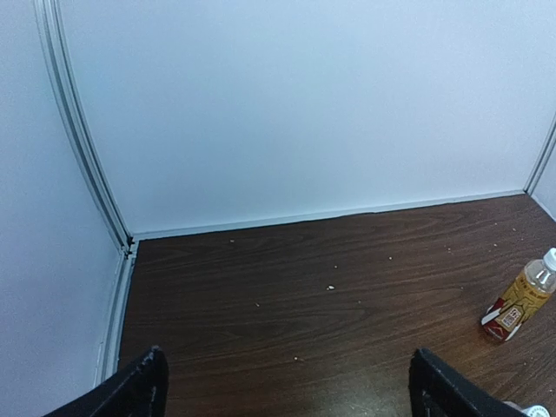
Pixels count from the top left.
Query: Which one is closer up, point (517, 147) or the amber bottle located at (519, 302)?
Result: The amber bottle located at (519, 302)
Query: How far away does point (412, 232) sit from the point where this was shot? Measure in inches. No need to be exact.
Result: 23in
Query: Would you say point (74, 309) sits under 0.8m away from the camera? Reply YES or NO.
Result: YES
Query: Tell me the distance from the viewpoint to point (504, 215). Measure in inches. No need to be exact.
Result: 25in
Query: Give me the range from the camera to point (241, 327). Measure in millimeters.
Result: 426mm
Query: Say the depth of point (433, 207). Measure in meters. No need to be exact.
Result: 0.65m
